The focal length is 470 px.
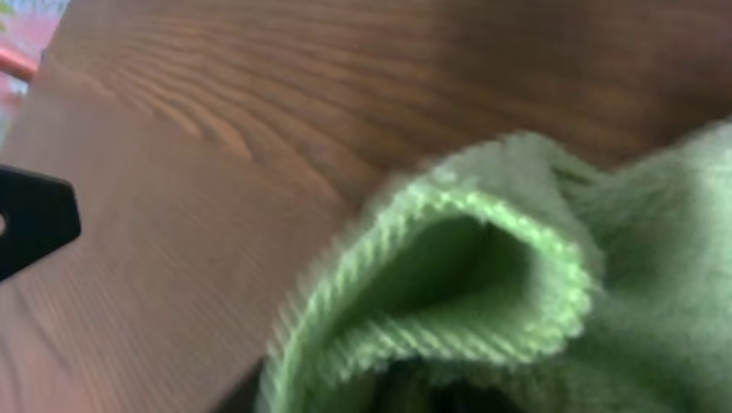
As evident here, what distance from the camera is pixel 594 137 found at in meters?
0.151

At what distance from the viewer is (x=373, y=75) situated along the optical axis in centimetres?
21.9

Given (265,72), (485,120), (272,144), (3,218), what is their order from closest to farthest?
(3,218), (485,120), (272,144), (265,72)

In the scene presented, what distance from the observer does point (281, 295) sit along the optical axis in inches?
8.26

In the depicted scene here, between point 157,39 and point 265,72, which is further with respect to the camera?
point 157,39

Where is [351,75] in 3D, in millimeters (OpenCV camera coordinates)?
(-7, -63, 228)

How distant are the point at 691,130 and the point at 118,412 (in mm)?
298

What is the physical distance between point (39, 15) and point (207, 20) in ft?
2.149

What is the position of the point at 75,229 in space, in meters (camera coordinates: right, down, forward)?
(-0.069, 0.005, 0.108)

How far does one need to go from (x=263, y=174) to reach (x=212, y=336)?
0.086 meters

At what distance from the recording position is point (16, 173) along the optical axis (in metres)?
0.100

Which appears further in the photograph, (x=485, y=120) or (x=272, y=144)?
(x=272, y=144)

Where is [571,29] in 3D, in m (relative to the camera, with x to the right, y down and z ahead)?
(0.072, -0.062, 0.167)

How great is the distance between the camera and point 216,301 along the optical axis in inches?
9.28

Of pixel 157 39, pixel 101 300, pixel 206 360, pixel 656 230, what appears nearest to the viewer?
pixel 656 230

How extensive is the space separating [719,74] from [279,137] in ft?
0.603

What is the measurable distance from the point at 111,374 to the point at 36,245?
0.210 m

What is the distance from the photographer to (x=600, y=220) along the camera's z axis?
0.128 m

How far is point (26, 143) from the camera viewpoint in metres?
0.521

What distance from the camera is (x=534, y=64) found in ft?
0.563

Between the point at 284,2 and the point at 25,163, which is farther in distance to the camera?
the point at 25,163

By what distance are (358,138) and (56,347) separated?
28.0 centimetres

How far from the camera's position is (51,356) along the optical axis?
32.8cm
